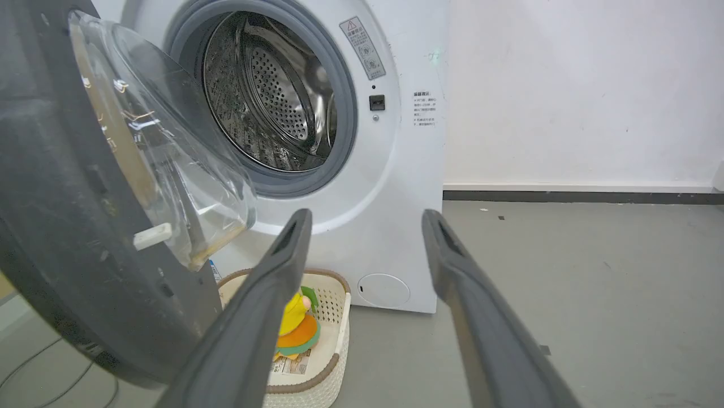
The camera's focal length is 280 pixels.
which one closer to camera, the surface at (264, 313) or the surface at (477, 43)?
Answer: surface at (264, 313)
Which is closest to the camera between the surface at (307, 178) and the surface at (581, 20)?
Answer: surface at (307, 178)
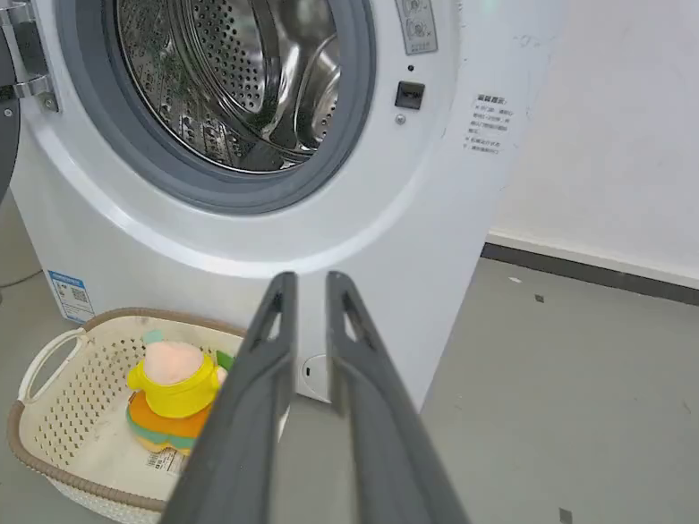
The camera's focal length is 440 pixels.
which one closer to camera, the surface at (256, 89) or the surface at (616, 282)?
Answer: surface at (256, 89)
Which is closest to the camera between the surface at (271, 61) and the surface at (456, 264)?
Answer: surface at (456, 264)
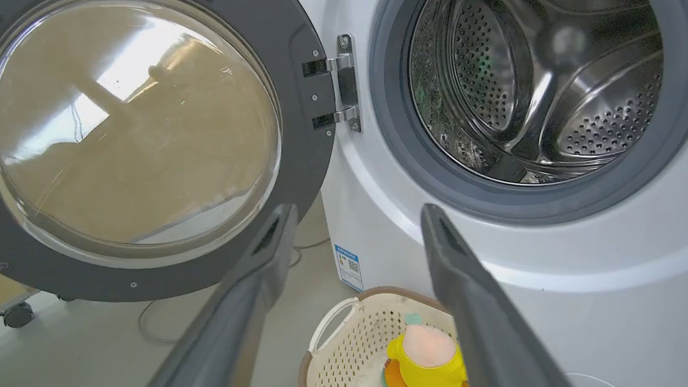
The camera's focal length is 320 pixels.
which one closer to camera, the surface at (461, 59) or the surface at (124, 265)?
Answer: surface at (124, 265)
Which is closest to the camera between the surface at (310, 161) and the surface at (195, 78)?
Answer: surface at (195, 78)
